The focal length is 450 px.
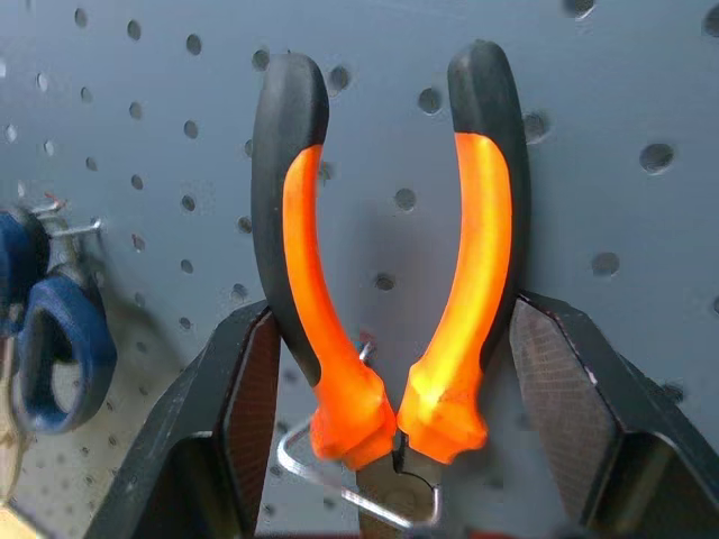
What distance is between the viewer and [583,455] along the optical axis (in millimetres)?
69

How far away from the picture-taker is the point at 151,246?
15.3 cm

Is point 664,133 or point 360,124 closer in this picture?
point 664,133

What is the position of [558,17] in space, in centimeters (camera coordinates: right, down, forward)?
(4.2, -5.1, 8.9)

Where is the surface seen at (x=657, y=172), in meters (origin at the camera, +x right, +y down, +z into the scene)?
(0.063, -0.020, 0.091)

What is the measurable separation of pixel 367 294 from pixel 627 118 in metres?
0.07

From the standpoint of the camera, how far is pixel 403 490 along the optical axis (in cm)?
10.6

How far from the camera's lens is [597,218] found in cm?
9.8

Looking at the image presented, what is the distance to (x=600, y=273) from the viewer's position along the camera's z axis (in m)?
0.10

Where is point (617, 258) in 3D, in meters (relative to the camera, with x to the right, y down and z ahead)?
(0.059, -0.002, 0.099)

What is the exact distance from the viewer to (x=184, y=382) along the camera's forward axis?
7.0 centimetres

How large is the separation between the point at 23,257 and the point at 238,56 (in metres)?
0.10

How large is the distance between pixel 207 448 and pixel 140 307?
0.12 metres

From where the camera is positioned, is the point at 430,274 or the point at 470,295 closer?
the point at 470,295

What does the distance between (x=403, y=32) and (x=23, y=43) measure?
0.451 ft

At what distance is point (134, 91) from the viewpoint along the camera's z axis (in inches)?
5.37

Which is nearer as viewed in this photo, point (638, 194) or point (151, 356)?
point (638, 194)

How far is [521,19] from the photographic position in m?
0.09

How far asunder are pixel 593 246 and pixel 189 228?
117 mm

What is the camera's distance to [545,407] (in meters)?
0.08

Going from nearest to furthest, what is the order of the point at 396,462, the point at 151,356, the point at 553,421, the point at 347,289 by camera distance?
the point at 553,421 < the point at 396,462 < the point at 347,289 < the point at 151,356

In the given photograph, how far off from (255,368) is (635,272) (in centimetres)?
8.5

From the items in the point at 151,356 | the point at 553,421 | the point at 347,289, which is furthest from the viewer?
the point at 151,356
